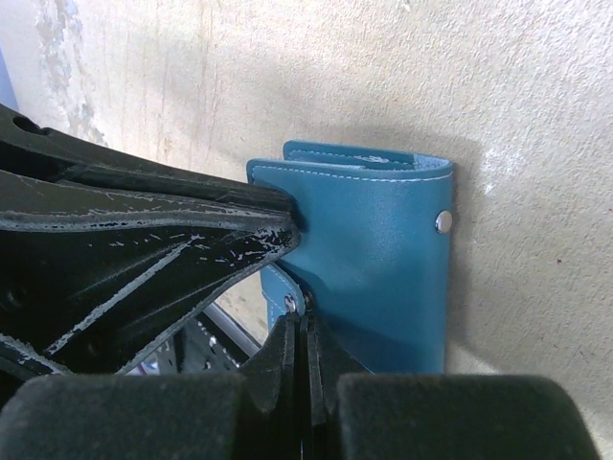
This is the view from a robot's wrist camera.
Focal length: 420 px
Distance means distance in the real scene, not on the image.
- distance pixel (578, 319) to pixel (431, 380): 10.0 cm
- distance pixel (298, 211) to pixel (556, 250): 7.8 cm
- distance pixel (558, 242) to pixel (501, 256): 1.6 cm
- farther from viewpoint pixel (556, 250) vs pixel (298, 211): pixel (298, 211)
